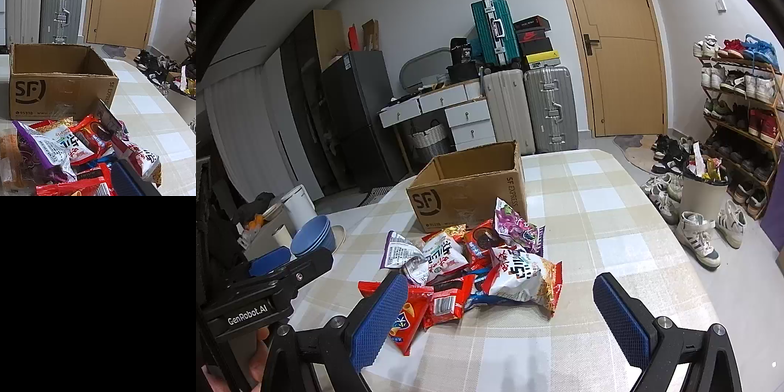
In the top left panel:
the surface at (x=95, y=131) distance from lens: 14.1 inches
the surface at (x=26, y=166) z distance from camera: 10.7 inches
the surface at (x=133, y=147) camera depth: 12.9 inches
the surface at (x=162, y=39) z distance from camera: 114.4 inches
